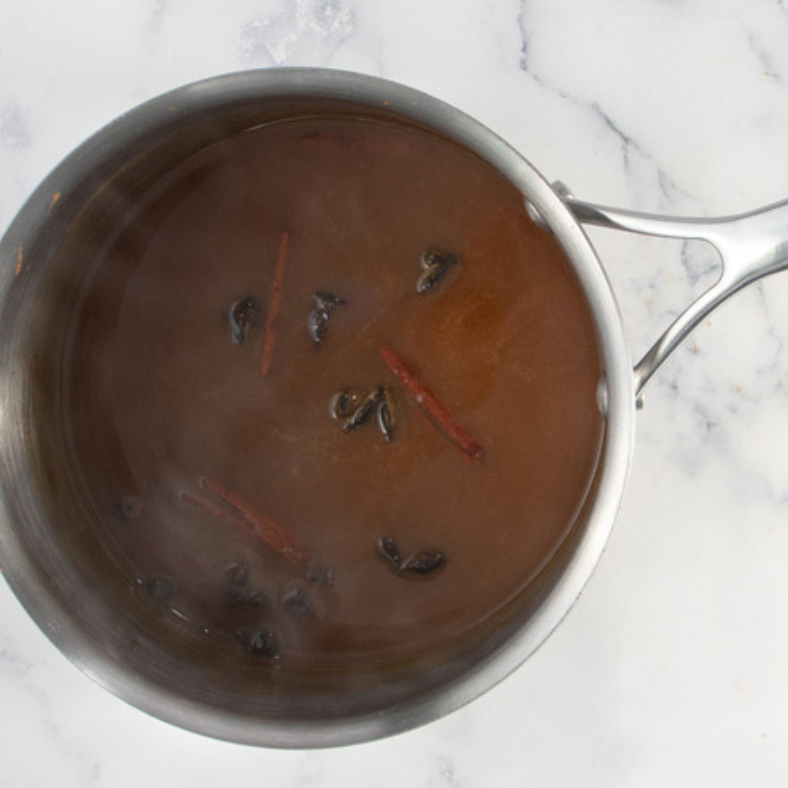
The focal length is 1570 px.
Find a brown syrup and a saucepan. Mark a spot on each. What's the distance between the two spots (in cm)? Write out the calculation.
Brown syrup: at (290, 403), depth ≈ 43.4 cm
Saucepan: at (490, 652), depth ≈ 41.3 cm
Gap across the image ≈ 8.6 cm
Depth gap = 43.4 − 41.3 = 2.1 cm
Distance = √(gap across the image² + depth gap²) = √(8.6² + 2.1²) = 8.9 cm
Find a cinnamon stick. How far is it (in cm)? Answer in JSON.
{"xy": [247, 520], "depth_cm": 43.8}
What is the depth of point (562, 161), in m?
0.49
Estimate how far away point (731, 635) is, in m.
0.50
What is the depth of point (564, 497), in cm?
43.0
